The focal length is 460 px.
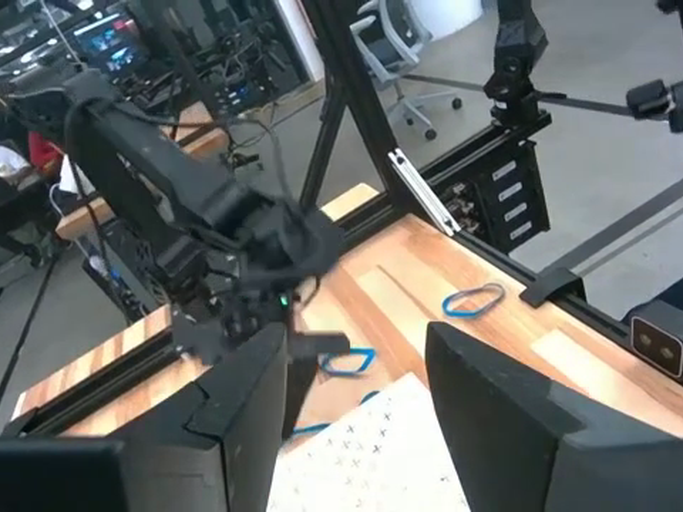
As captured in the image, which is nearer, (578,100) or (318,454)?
(318,454)

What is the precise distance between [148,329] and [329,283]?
0.370m

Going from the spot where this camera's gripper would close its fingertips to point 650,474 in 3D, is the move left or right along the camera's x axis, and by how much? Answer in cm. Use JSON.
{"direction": "right", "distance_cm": 2.5}

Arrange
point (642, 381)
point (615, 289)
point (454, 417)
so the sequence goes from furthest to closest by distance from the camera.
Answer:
point (615, 289) → point (642, 381) → point (454, 417)

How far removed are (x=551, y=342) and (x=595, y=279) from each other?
1343 mm

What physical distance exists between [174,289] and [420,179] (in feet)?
1.281

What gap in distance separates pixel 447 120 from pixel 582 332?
288.7cm

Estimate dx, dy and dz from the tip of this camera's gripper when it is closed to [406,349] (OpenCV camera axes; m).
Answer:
(0.069, 0.087, 0.422)

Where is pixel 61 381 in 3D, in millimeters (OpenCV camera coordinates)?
(-514, 231, 814)

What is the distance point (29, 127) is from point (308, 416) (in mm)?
444

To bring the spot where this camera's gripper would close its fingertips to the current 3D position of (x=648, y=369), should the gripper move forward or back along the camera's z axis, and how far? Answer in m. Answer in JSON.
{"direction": "forward", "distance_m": 0.289}

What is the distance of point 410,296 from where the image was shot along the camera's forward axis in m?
0.600

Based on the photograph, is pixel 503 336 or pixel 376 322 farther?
pixel 376 322

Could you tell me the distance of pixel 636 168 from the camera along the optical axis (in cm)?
200.1

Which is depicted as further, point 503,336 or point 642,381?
point 503,336

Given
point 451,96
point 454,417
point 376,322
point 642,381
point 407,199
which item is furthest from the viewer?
point 451,96

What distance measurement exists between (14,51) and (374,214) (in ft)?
14.536

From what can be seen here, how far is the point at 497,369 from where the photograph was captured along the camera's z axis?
3.18 inches

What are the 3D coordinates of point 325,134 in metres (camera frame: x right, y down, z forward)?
(-0.025, -0.175, 0.664)

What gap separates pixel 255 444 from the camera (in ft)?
0.240

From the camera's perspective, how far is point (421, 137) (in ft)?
10.110

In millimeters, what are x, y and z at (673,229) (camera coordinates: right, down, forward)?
(1160, -92, 1658)

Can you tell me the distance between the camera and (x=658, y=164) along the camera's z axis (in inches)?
77.31

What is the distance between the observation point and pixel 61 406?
2.391 feet

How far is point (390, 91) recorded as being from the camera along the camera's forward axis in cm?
376.6

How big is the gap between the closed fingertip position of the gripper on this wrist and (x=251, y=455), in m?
0.045

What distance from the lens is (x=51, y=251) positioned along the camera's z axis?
480.2cm
